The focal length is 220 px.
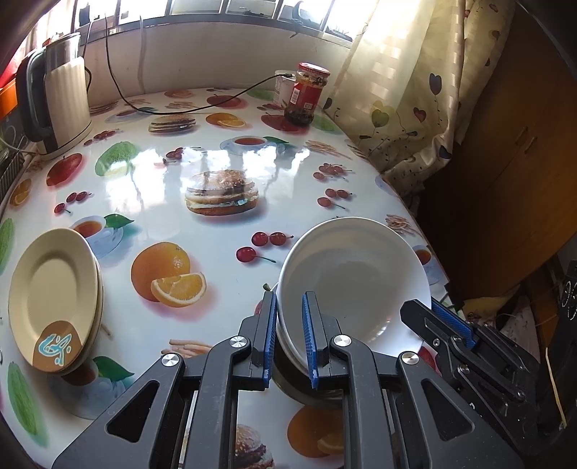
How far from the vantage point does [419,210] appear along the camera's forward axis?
877 millimetres

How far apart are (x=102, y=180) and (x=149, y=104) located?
10.87 inches

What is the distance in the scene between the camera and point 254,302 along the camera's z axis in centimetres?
20.4

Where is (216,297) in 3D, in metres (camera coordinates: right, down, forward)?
(-0.066, 0.052, 0.196)

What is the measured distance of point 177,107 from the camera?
373mm

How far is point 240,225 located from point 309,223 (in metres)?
0.086

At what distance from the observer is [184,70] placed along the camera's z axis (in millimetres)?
398

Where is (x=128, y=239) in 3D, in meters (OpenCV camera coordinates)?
(-0.173, -0.003, 0.197)

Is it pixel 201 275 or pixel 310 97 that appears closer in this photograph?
pixel 201 275

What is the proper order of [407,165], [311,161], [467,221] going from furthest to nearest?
[467,221]
[407,165]
[311,161]

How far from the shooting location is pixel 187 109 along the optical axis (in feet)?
1.230

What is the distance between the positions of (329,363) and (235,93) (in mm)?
601

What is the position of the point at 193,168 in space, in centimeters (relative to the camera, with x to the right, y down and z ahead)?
(-13.1, -10.4, 27.9)

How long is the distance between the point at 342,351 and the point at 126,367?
0.609 ft

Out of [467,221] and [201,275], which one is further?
[467,221]

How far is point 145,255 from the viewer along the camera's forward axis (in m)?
0.195

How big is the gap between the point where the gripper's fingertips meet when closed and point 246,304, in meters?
0.083

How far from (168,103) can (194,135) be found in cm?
18.5

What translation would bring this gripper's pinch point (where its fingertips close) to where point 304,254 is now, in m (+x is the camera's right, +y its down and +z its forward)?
(0.011, -0.027, 0.010)

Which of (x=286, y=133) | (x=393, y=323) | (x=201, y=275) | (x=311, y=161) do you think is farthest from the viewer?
(x=286, y=133)

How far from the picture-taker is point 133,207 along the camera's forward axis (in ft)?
0.722

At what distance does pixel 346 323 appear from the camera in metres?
0.154

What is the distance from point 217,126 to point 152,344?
0.365m

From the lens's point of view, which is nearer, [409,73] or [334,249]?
[334,249]

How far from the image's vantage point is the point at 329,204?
305mm

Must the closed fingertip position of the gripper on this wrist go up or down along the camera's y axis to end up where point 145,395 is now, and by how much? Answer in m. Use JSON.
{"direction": "down", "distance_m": 0.016}

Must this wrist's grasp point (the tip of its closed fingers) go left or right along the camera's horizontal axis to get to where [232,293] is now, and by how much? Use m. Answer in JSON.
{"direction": "left", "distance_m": 0.052}
